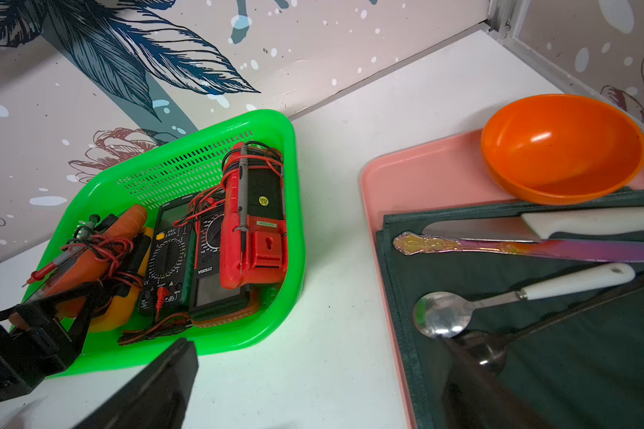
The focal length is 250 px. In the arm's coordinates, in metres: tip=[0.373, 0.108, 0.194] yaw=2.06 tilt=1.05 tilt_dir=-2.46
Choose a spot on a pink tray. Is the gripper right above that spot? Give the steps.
Pink tray: pixel (414, 175)
Spot straight below the gripper: (369, 363)
Offset right in the image ≈ 0.081 m
Offset up in the image ≈ 0.196 m
Image right, in the arm's axes = (cos(yaw), sin(yaw)) = (cos(2.06), sin(2.06)) = (-0.470, 0.883)
Image up, in the arm's axes = (-sin(yaw), cos(yaw)) = (-0.883, -0.470)
Move = offset right * image right + offset up * image up = 0.081 * (-0.470, 0.883) + 0.196 * (-0.883, -0.470) = (-0.211, -0.021) m
New position = tip + move = (0.373, 0.108) + (-0.211, -0.021) = (0.162, 0.087) m
Distance to move = sqrt((-0.211)^2 + (-0.021)^2) = 0.212 m
Lined up (within 0.02 m)? 0.212 >= 0.02, so no
